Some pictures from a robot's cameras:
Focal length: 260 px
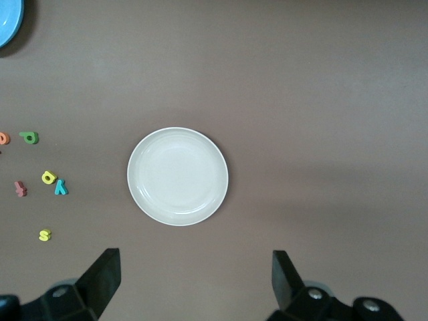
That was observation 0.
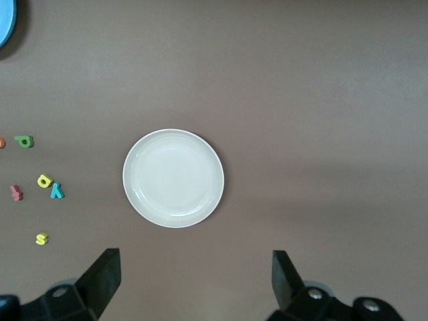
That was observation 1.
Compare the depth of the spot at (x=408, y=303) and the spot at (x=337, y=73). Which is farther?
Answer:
The spot at (x=408, y=303)
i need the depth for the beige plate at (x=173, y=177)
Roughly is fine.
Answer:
0.52 meters
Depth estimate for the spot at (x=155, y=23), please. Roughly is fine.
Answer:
0.47 meters
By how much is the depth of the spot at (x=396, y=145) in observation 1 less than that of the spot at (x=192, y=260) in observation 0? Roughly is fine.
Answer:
0.08 meters
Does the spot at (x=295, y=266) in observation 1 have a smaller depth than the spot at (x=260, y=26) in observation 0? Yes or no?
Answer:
No
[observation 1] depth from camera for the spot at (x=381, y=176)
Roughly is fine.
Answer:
0.50 meters
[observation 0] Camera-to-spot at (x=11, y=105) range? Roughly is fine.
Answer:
0.52 meters
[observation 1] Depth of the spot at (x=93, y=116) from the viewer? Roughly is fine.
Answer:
0.51 meters
